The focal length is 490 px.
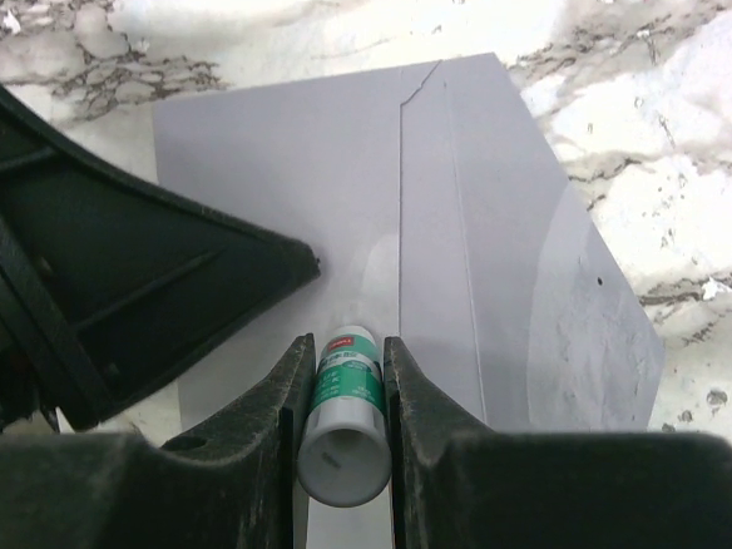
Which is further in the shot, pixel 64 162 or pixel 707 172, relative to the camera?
pixel 707 172

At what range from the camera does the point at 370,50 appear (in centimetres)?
18.2

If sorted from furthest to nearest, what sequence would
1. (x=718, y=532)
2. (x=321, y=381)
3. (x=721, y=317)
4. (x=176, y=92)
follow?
(x=176, y=92) > (x=721, y=317) > (x=321, y=381) > (x=718, y=532)

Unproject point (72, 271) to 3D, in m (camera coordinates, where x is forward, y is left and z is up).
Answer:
(0.123, 0.073, 0.001)

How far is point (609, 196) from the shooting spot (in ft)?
0.561

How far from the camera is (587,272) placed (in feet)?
0.560

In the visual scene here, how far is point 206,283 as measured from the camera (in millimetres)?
144

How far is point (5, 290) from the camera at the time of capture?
0.348 ft

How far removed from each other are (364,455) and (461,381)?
82mm

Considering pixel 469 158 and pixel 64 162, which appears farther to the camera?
pixel 469 158

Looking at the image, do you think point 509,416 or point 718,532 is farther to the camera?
point 509,416

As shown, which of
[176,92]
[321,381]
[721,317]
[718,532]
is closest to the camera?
[718,532]

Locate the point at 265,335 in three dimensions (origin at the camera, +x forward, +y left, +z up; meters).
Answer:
(0.181, 0.037, -0.022)

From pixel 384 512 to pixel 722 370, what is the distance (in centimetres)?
12.8

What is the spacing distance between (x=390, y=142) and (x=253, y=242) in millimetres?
63

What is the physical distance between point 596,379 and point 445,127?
10.4cm

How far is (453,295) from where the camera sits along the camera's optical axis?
175mm

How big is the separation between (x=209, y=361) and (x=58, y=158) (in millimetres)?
89

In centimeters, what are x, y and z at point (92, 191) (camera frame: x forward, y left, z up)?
(12.6, 7.0, 2.1)

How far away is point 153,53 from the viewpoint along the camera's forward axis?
19.0 centimetres

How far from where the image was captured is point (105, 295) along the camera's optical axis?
12.8cm

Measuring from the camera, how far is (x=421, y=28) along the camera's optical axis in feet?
0.591

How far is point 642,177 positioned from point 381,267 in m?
0.097
